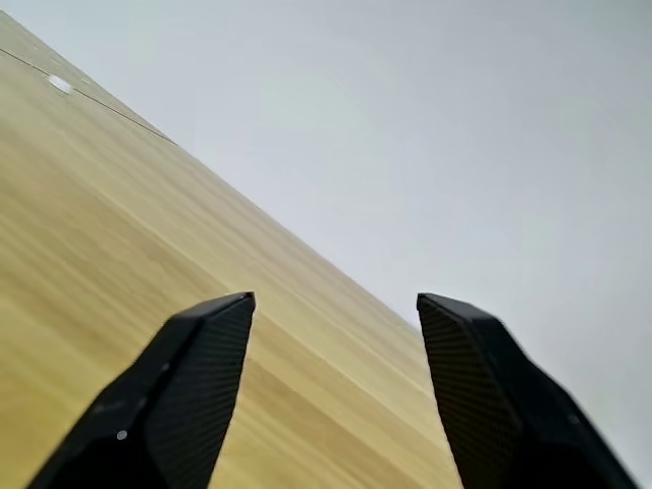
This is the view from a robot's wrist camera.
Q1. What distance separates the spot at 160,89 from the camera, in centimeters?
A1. About 60.4 centimeters

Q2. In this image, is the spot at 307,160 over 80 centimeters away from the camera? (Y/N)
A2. N

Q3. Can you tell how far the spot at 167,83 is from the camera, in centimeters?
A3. About 60.0 centimeters

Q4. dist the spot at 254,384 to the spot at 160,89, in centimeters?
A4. About 63.5 centimeters

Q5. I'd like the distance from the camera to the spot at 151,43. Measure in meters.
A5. About 0.575 meters

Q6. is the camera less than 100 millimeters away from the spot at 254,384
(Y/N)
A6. N

